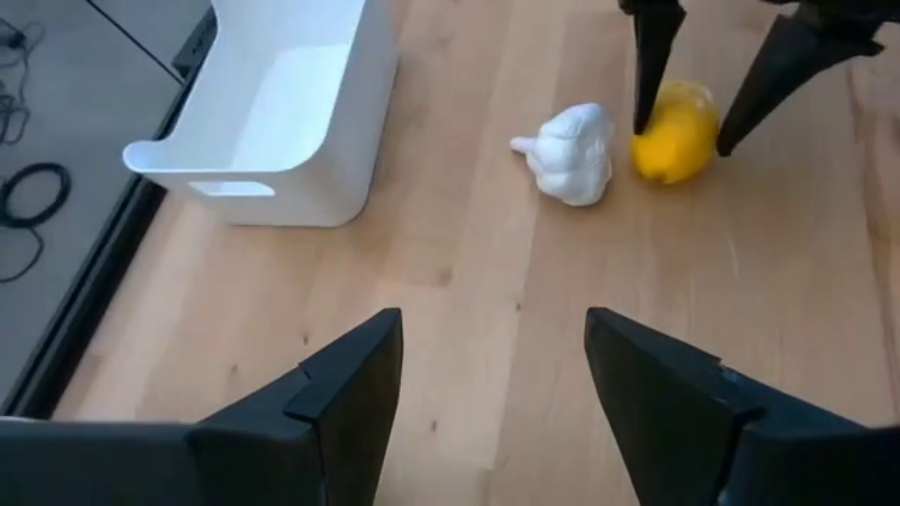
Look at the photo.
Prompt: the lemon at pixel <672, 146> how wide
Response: 4.1 cm

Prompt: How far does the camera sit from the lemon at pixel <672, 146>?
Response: 25.9 cm

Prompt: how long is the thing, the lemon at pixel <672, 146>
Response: 6.2 cm

